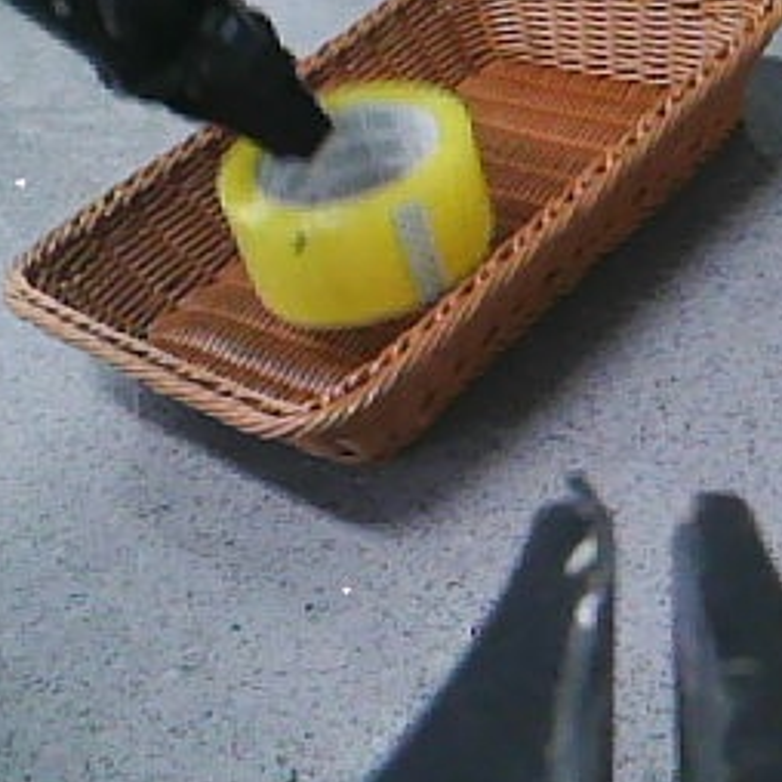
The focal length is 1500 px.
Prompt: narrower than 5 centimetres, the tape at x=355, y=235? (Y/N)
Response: N

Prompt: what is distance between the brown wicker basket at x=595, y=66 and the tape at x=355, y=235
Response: 23.1 centimetres

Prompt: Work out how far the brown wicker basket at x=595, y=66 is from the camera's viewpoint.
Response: 81.0 centimetres

